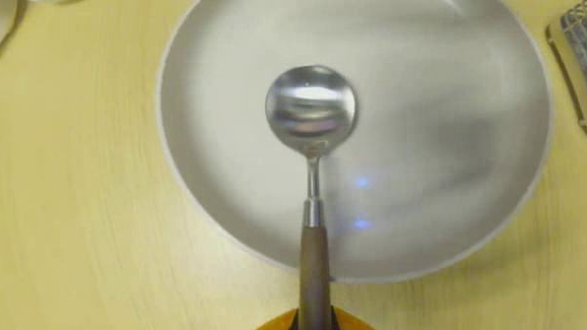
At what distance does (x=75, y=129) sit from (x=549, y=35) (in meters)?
0.342

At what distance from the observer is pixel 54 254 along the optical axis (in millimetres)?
185

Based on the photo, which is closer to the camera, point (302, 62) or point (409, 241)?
point (409, 241)

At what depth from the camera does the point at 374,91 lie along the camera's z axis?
163 millimetres

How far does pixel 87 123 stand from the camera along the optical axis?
18.9cm

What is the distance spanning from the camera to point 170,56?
0.155 meters

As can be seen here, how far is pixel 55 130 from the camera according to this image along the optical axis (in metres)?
0.194

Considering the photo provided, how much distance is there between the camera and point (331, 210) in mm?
157

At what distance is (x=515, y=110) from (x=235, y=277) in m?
0.187

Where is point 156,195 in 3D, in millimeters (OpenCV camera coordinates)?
(-81, 19, 177)

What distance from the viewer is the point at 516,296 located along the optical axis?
0.461ft

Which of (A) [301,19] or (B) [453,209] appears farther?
(A) [301,19]

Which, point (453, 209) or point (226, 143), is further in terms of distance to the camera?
point (226, 143)

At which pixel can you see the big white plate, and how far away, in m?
[450, 4], 0.156 m

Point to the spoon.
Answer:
(312, 122)

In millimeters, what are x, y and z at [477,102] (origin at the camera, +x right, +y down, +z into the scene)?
(99, -41, 153)

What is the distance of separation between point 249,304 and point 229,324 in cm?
2.1

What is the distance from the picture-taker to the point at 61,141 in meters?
0.192
